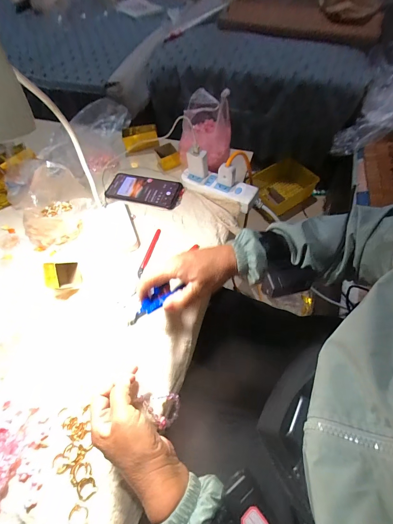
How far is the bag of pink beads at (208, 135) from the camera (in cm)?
53.8
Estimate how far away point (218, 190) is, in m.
0.533
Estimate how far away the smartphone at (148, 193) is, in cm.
57.1
